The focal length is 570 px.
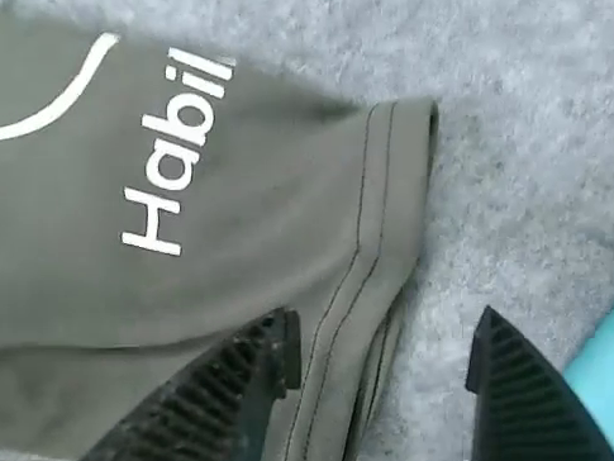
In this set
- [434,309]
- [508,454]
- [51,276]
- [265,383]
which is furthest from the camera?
[434,309]

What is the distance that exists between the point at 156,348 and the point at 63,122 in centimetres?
7.7

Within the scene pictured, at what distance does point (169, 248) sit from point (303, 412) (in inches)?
2.88

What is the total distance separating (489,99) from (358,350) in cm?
9.5

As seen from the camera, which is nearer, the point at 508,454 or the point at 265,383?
the point at 508,454

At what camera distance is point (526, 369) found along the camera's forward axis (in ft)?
0.351

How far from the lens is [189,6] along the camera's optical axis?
186mm

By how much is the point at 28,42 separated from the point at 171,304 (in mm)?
93

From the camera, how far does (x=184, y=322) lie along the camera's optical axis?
0.189 m

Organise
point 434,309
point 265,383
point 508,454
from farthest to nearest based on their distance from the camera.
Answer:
point 434,309, point 265,383, point 508,454

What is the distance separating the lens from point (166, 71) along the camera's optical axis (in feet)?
0.614

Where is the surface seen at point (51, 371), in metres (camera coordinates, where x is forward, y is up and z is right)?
(0.189, -0.046, -0.082)

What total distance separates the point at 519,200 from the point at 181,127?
0.117m

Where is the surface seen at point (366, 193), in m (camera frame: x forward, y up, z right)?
(0.193, 0.013, 0.020)

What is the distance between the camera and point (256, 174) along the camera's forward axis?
192 mm

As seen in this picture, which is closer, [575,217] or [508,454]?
[508,454]

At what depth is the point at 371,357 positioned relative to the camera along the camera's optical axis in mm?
203

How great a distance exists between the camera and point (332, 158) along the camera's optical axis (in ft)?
0.635

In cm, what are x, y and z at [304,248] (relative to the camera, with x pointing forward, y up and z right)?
(19.4, -0.6, -0.1)

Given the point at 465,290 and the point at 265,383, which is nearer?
the point at 265,383

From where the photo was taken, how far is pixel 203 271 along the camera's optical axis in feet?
0.616

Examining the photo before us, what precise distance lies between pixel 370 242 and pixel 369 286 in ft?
0.051

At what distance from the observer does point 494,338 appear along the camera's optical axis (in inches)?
4.65
